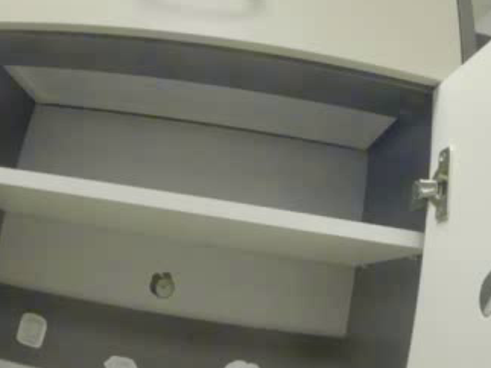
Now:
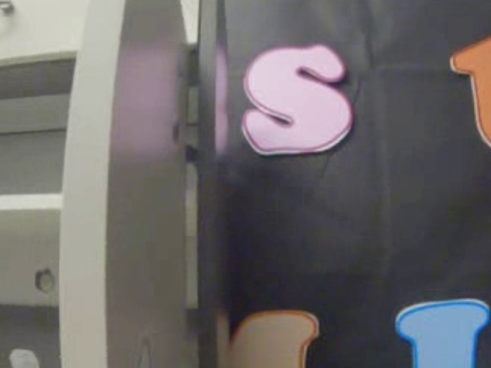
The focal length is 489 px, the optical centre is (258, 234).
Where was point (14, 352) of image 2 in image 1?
[111, 358]
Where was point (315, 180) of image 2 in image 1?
hidden
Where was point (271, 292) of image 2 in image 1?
hidden
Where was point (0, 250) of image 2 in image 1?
[109, 242]
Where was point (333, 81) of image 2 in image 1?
hidden
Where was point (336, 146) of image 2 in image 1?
hidden
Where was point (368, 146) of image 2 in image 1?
out of view
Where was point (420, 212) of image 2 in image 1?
out of view
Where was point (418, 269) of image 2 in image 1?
out of view
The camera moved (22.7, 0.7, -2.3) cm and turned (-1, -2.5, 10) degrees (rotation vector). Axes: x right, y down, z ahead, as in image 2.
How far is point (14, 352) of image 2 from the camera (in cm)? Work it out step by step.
Same point in image 1: (111, 358)
Lens distortion: too large to triangulate
Estimated depth: about 64.7 cm
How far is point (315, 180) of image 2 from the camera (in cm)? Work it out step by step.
Same point in image 1: hidden, so can't triangulate
Estimated depth: about 77.0 cm
